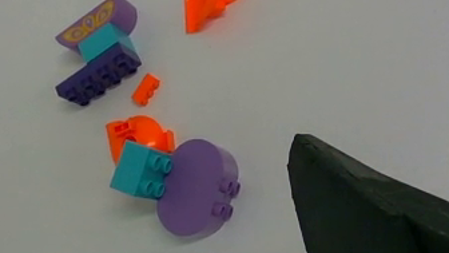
> Pushed sideways the short way to the frame's border, which border does the teal brick at [142, 166] hit, left or right?
left
> Would panning the wrist camera slightly right bring the teal brick at [142, 166] nearer the image centre?
no
